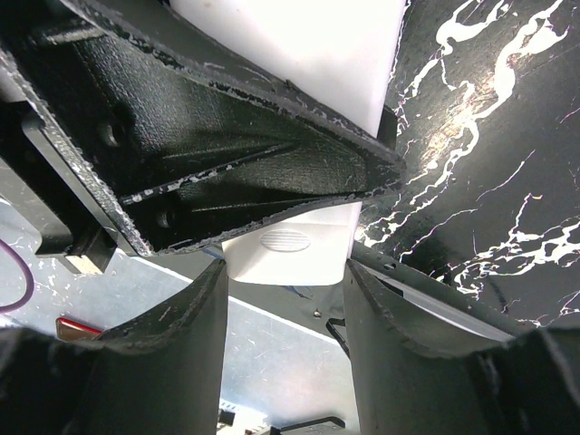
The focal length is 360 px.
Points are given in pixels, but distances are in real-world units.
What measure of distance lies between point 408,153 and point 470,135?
0.143 ft

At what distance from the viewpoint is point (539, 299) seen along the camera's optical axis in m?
0.349

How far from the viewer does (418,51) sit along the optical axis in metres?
0.218

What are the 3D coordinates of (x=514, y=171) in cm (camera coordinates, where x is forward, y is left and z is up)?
(26.1, -16.4, 3.7)

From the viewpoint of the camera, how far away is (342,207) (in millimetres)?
123

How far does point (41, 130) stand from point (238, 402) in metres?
0.695

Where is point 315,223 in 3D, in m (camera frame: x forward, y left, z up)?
(0.128, -0.008, -0.001)

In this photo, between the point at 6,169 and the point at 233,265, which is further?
the point at 233,265

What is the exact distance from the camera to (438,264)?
0.339m

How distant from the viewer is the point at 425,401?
0.060m

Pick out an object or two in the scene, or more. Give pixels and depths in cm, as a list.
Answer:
- white panel (286,248): 13.5 cm

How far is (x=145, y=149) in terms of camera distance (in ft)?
0.317

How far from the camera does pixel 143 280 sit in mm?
436

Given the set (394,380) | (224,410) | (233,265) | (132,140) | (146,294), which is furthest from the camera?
(224,410)

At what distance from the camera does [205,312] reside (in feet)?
0.307

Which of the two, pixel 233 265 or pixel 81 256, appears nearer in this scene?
pixel 81 256

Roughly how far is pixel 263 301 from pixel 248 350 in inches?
5.22

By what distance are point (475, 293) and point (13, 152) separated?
1.258ft
